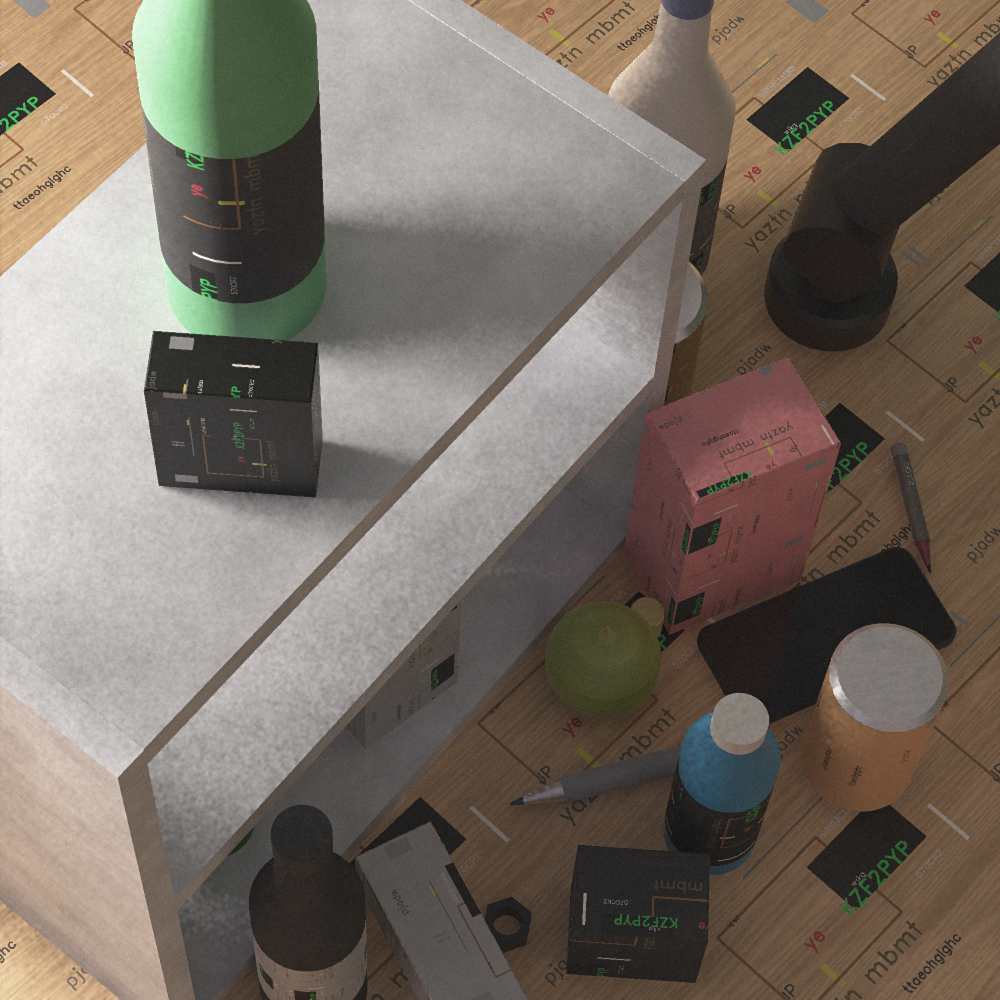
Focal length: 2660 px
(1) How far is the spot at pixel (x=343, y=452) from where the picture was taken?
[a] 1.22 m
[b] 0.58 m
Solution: [a]
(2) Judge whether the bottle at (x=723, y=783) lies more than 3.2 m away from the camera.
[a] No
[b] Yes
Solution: [a]
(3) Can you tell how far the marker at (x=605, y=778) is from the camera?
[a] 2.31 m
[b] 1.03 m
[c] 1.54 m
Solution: [c]
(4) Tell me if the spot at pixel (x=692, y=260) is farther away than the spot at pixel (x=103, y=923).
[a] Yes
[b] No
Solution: [a]
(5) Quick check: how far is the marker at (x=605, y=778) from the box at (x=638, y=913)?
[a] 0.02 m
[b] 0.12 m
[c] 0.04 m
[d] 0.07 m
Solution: [b]
